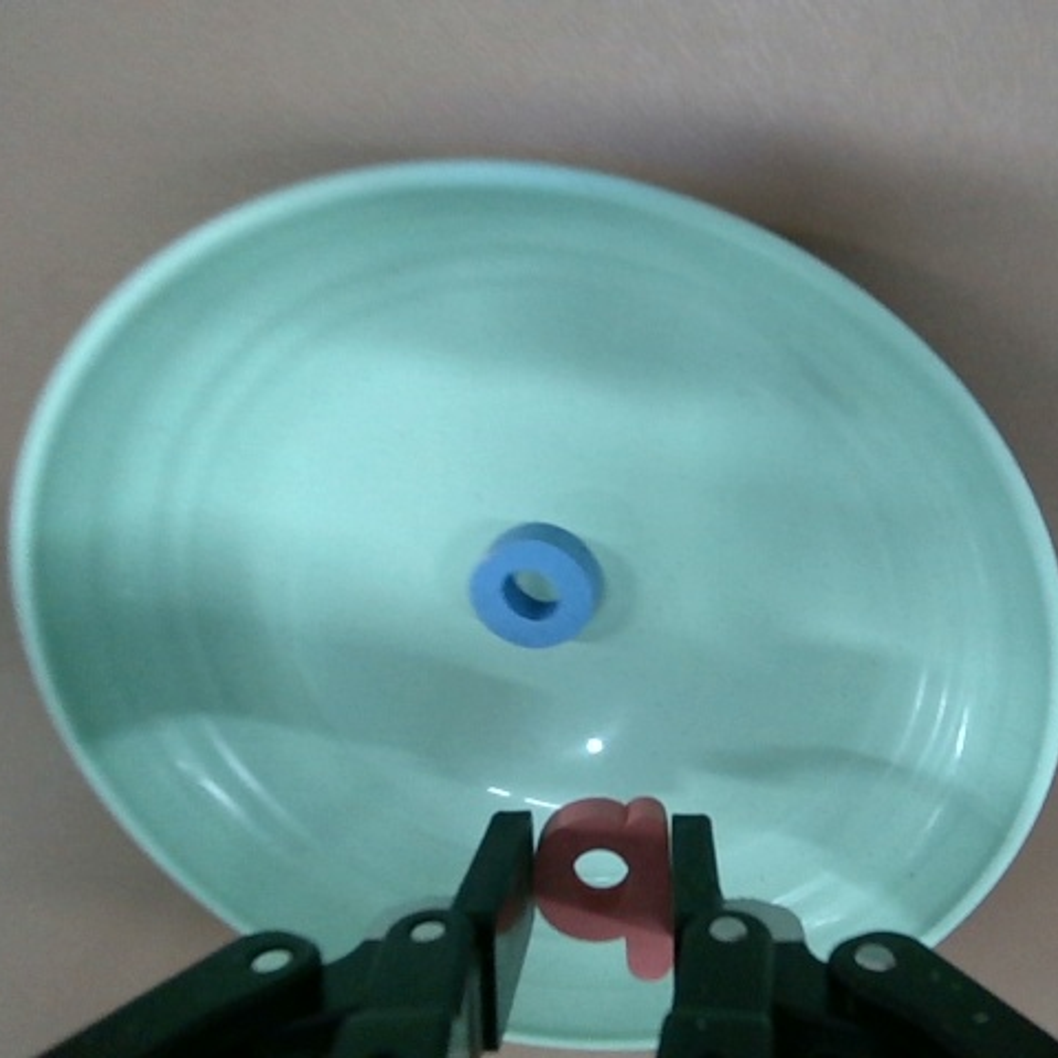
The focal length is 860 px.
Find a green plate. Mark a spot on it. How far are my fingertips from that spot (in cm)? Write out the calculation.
Where the fingertips would meet: at (599, 861), depth ≈ 16.4 cm
Green plate: at (393, 364), depth ≈ 15.1 cm
Forward = object depth - fingertip depth = 15.1 - 16.4 = -1.3 cm
Right of the fingertips ≈ -3.6 cm
Down from the fingertips ≈ -9.3 cm
Straight-line distance = sqrt(forward^2 + right^2 + down^2) = sqrt((-1.3)^2 + (-3.6)^2 + (-9.3)^2) = 10.1 cm
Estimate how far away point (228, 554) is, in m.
0.169
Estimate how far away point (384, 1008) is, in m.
0.094
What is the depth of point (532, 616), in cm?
17.0
